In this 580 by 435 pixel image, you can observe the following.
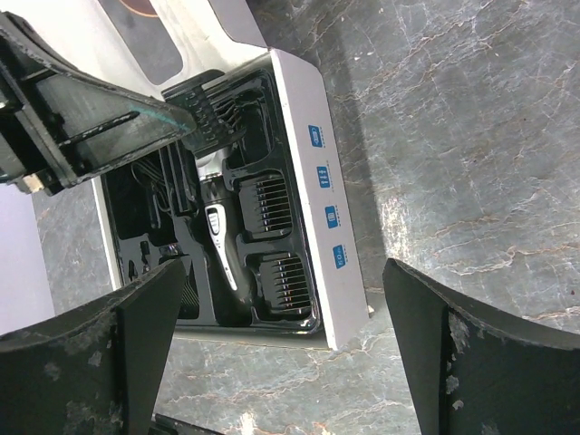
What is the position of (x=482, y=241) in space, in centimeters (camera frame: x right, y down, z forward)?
(12.7, 1.5, 22.9)

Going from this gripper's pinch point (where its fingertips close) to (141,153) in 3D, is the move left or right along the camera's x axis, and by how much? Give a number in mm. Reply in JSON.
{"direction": "left", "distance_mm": 91}

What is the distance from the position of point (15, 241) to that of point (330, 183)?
69.1cm

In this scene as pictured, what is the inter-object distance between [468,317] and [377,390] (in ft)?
0.766

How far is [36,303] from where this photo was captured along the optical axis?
2.251 feet

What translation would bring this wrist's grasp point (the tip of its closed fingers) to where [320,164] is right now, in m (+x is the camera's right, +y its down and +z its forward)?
(0.025, -0.059, 0.104)

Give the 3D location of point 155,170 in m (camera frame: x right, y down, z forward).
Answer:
(-0.142, -0.051, 0.378)

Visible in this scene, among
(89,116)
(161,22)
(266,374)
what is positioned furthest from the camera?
(266,374)

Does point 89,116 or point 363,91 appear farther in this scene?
point 363,91

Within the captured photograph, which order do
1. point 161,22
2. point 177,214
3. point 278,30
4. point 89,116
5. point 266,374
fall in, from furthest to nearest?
point 266,374 → point 177,214 → point 278,30 → point 161,22 → point 89,116

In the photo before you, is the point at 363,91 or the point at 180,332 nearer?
the point at 363,91

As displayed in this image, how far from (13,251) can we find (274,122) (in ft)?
2.204

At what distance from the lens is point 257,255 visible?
281 millimetres

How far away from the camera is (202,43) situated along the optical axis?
0.833 ft

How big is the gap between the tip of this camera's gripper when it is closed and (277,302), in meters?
0.133

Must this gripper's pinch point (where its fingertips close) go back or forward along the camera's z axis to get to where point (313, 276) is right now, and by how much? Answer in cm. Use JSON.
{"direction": "forward", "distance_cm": 9.3}

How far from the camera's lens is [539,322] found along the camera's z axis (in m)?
0.216

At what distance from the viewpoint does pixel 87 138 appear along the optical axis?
0.698ft

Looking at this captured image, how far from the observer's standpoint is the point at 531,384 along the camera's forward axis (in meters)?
0.061

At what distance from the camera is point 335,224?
10.14 inches

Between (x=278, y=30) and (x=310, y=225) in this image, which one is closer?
(x=310, y=225)

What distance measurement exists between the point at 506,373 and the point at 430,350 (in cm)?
3.6

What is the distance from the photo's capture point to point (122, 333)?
94 mm

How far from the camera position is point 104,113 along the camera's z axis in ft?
0.697

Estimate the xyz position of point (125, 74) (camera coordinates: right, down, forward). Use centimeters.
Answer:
(-13.9, -12.2, 29.9)

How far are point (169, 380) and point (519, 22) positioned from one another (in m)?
0.506

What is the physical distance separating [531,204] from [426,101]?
0.093m
